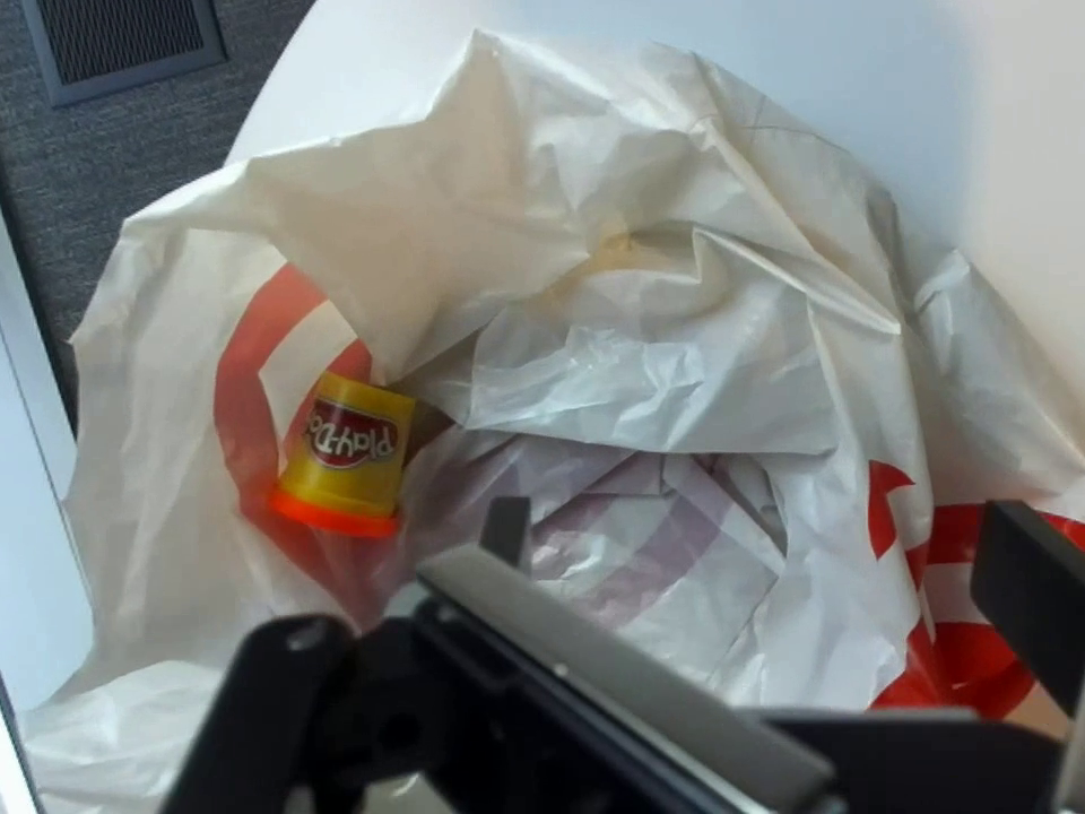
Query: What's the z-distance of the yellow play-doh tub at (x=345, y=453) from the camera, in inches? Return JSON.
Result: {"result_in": 12.3}
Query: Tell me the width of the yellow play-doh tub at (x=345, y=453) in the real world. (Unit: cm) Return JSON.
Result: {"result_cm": 4.4}
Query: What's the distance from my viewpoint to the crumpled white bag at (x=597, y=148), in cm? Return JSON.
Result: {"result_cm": 26.8}
